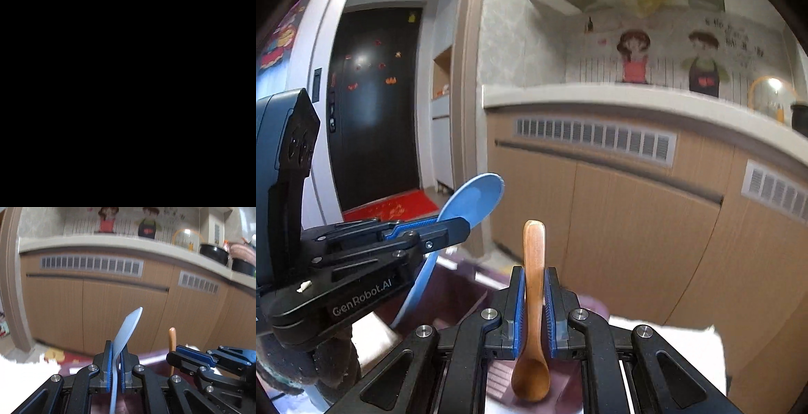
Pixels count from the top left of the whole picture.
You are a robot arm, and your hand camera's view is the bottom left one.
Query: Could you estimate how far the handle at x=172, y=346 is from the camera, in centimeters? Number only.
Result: 13.5
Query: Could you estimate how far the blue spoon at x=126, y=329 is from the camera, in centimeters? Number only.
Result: 11.0
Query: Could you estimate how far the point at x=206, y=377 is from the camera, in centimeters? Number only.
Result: 8.2
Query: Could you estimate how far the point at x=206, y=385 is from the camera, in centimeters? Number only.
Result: 7.4
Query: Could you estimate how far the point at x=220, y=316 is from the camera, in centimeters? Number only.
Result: 63.2
